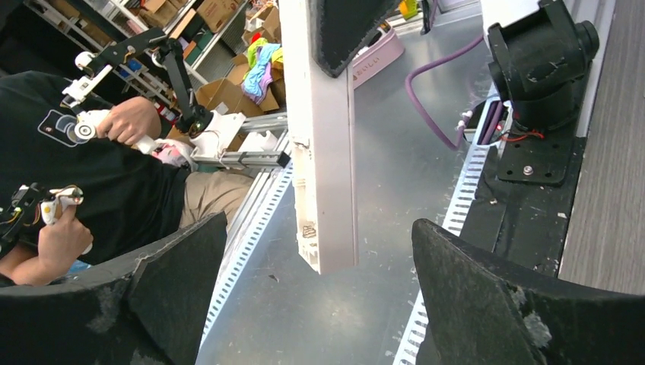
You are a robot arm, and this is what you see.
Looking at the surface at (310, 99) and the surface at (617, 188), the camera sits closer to the surface at (310, 99).
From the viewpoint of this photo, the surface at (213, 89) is 261 cm away.
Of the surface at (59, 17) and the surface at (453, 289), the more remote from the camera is the surface at (59, 17).
